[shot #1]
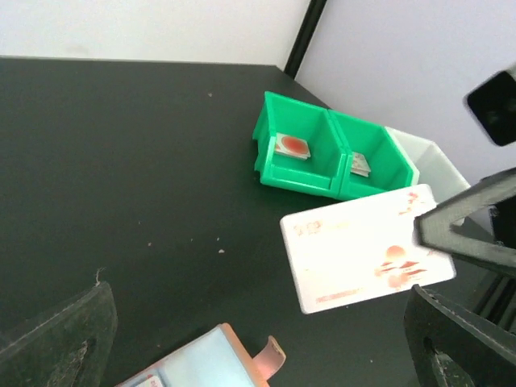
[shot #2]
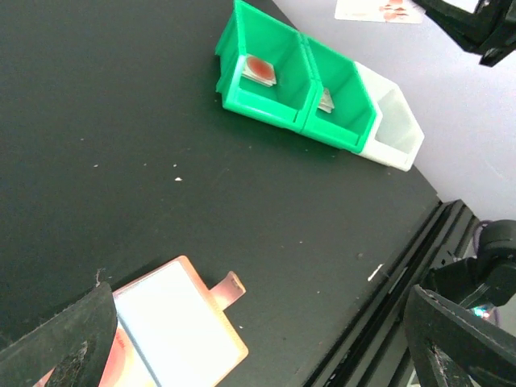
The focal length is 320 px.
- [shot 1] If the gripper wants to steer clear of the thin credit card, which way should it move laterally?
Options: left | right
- left
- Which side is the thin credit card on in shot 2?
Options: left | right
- right
